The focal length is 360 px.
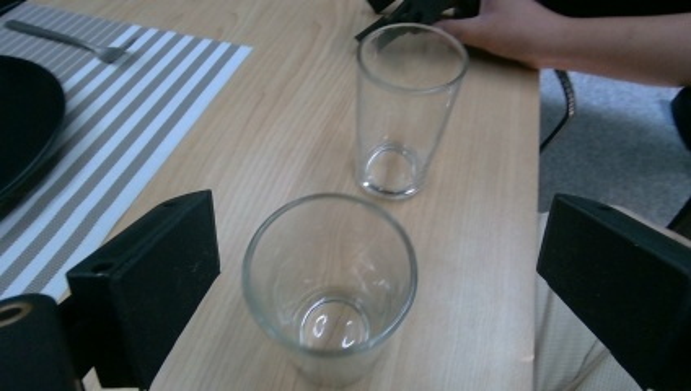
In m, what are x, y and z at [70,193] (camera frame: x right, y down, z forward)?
(-0.215, -0.002, 0.274)

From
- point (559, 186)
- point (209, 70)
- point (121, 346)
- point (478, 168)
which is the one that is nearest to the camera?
point (121, 346)

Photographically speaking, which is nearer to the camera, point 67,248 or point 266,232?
point 266,232

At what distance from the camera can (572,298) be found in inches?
3.31

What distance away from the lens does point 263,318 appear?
0.119 m

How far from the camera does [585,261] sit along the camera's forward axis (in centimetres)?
7.9

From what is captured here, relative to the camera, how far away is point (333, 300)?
22.7 centimetres

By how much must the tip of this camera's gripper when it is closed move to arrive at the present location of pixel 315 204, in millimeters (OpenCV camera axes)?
(-22, -4, 29)

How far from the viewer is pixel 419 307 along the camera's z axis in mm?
230

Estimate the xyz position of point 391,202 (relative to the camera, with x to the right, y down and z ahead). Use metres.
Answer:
(0.036, 0.005, 0.274)

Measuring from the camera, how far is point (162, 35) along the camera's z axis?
394 millimetres

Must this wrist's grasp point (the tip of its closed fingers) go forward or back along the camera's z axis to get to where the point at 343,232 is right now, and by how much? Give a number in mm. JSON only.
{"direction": "forward", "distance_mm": 48}

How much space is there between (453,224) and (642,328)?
0.200 m

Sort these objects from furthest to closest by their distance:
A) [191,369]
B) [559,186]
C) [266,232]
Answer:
[559,186] > [191,369] > [266,232]

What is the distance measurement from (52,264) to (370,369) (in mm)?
226

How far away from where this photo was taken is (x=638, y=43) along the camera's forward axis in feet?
1.005

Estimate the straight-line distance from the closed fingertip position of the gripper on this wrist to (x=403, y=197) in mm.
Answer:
162

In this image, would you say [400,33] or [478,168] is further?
[478,168]

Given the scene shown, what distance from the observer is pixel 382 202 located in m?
0.274

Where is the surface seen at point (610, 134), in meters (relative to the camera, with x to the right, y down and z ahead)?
(0.846, -0.197, 1.121)

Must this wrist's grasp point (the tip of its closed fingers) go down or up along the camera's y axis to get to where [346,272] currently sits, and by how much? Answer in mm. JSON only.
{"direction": "down", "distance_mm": 36}

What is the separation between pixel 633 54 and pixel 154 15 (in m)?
0.500

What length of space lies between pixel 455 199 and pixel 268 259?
0.178m

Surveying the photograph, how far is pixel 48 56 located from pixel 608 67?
22.00 inches

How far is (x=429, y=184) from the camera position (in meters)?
0.284

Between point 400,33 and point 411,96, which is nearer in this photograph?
point 411,96

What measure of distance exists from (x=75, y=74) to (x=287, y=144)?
240mm
